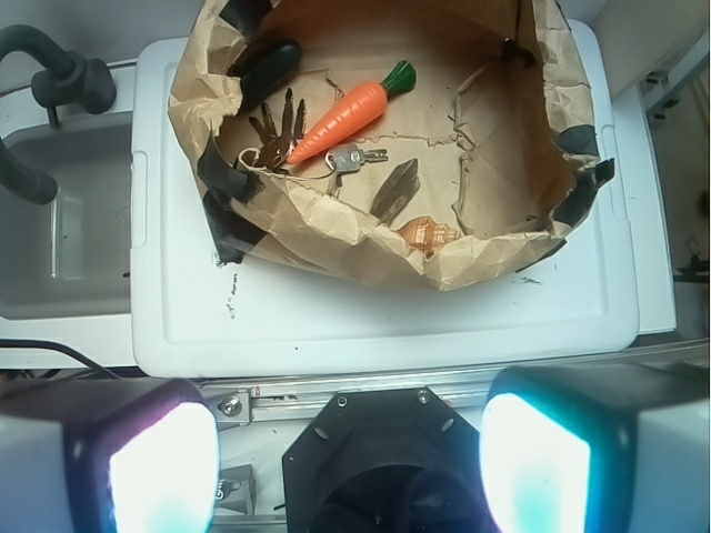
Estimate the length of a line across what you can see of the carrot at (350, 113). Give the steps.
Actual span ≈ 13.1 cm
Endpoints: (287, 161), (412, 67)
Span in the image = √((412 - 287)² + (161 - 67)²) = 156 px
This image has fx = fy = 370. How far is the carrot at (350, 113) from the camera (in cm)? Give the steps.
Depth = focal length · actual span / span in the image = 370 · 13.1 / 156 = 31.1 cm
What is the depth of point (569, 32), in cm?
19.6
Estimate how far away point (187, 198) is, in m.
0.318
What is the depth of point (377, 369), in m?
0.297
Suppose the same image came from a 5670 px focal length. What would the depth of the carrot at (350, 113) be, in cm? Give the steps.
Depth = focal length · actual span / span in the image = 5670 · 13.1 / 156 = 476.1 cm
